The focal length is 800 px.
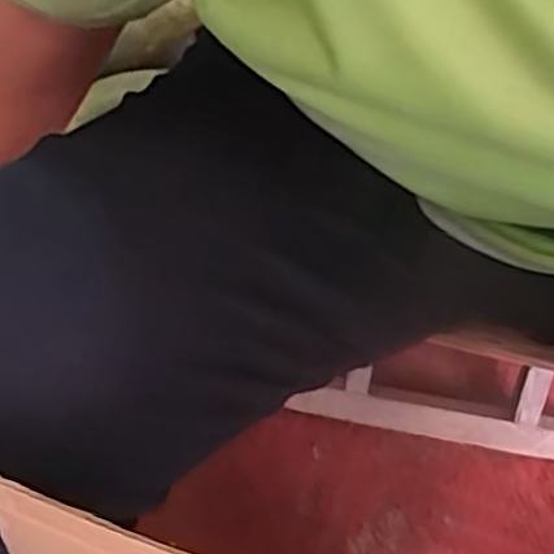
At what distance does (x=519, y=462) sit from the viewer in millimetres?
682

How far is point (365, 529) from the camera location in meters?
0.635

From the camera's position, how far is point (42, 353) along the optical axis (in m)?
0.240

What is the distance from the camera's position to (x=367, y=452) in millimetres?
682

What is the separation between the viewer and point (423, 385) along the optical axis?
2.306 ft

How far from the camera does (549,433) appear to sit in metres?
0.661

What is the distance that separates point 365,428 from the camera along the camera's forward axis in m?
0.697
